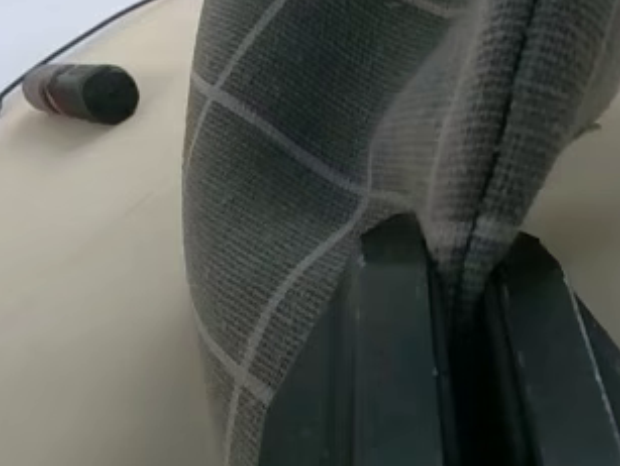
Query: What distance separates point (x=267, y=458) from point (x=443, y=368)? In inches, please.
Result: 0.6 in
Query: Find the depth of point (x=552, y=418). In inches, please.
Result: 2.4 in
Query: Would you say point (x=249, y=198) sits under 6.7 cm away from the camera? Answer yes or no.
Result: No
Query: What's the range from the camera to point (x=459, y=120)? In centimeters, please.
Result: 7.5 cm
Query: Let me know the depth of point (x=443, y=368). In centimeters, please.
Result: 6.6 cm
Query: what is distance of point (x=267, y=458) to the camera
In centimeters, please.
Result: 6.4 cm
